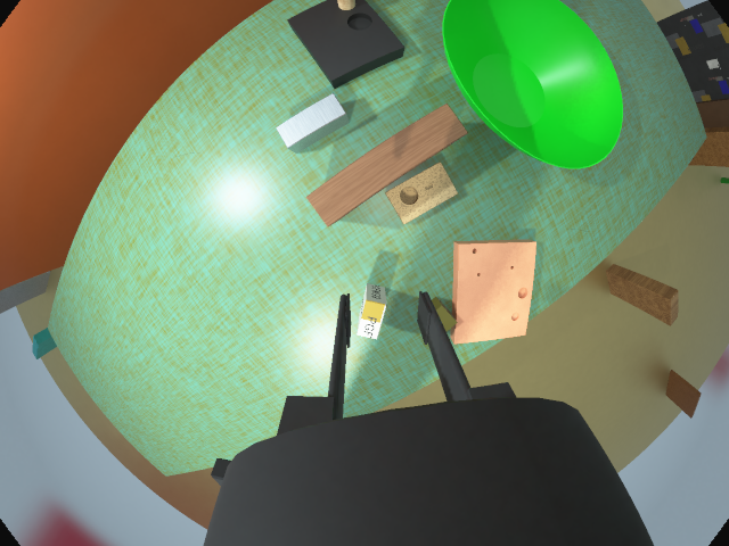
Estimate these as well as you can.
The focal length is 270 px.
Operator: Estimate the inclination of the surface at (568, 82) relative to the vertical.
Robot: About 38 deg.
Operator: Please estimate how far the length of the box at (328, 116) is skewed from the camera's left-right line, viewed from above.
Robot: About 29 deg.
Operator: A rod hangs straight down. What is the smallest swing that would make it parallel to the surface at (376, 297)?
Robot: About 1 deg.
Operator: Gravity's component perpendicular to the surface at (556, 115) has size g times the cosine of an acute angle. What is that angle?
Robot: About 49 deg.
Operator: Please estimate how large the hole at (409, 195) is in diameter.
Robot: About 0.02 metres.
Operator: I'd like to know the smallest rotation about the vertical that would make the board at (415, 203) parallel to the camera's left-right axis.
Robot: About 31 deg.
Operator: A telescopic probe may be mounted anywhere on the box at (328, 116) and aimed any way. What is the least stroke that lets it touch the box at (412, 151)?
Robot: About 0.05 metres.
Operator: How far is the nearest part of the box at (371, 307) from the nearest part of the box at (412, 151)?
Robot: About 0.08 metres.
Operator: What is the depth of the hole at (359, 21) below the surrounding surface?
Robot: About 0.01 metres.
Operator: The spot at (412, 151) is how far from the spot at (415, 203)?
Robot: About 0.07 metres.
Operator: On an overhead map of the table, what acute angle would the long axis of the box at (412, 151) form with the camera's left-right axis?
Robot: About 35 deg.
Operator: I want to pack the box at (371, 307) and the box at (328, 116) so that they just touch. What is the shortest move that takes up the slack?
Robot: About 0.17 metres.
